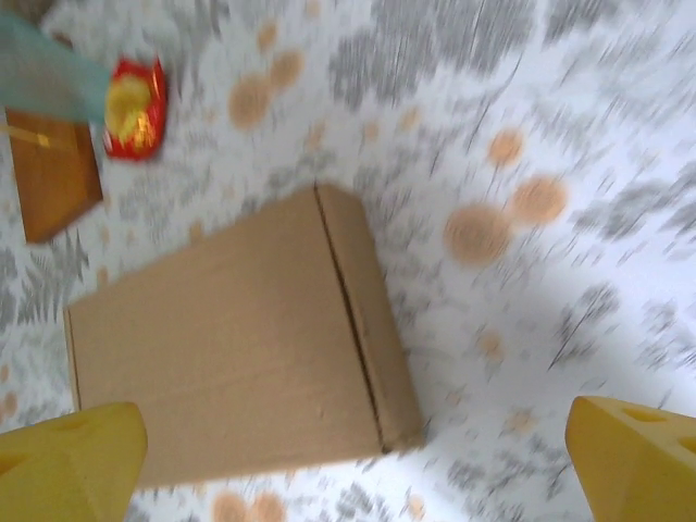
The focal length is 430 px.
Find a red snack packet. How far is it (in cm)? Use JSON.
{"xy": [141, 144], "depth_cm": 38.9}
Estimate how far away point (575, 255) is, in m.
0.236
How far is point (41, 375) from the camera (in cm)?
47.5
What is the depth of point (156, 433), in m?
0.305
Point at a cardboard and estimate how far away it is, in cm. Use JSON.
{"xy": [252, 345], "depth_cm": 26.8}
